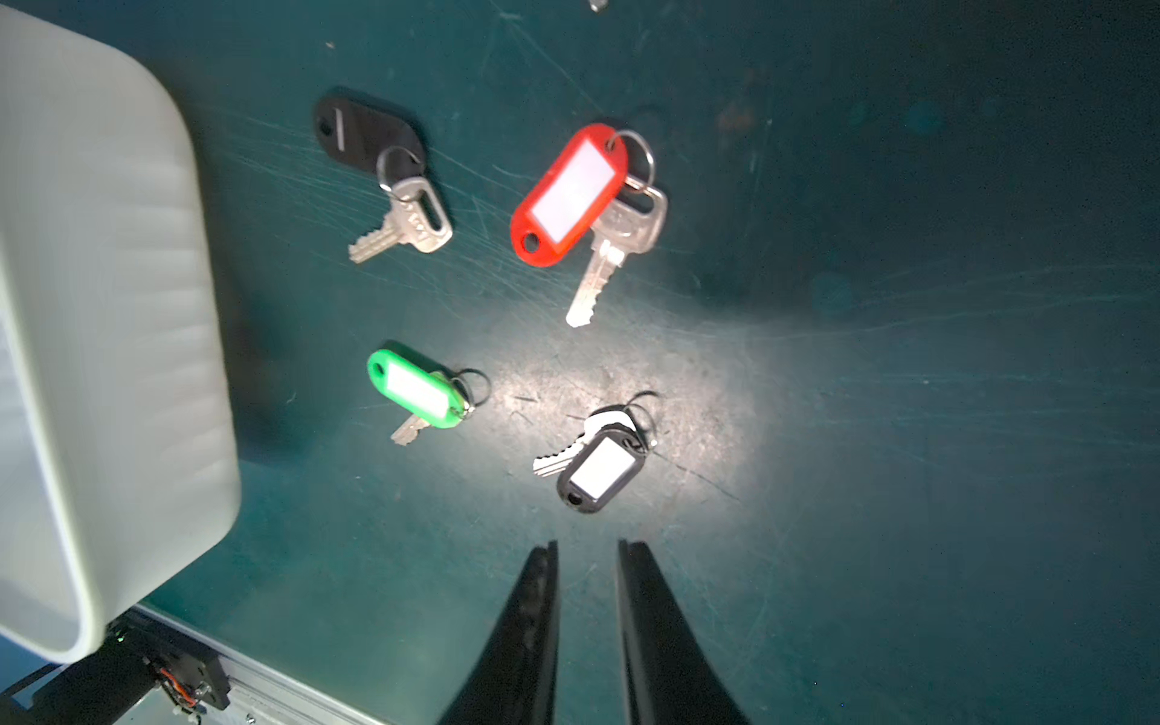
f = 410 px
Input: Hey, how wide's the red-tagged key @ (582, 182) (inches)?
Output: The physical width of the red-tagged key @ (582, 182) comes out to 0.8 in.
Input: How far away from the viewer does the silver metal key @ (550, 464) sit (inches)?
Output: Along the camera's viewing axis, the silver metal key @ (550, 464) is 6.9 in out.
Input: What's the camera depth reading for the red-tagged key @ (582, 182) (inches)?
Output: The depth of the red-tagged key @ (582, 182) is 5.1 in.
